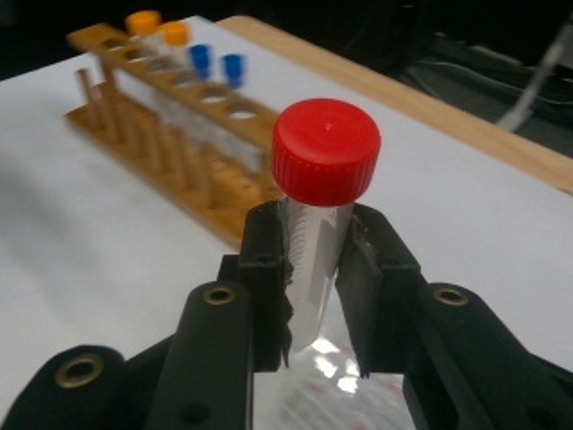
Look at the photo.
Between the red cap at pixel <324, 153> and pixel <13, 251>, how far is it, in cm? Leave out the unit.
30.9
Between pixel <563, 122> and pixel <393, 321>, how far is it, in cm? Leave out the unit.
194.5
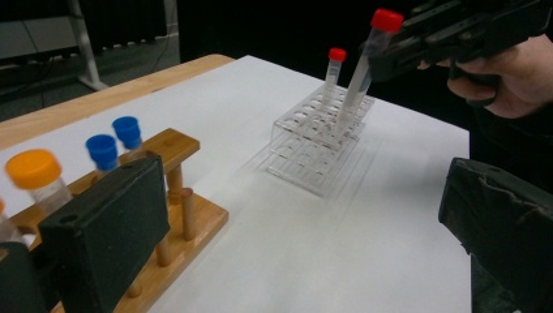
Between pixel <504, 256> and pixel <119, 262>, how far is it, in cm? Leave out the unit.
9.0
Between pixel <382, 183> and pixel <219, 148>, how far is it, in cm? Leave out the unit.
22.1
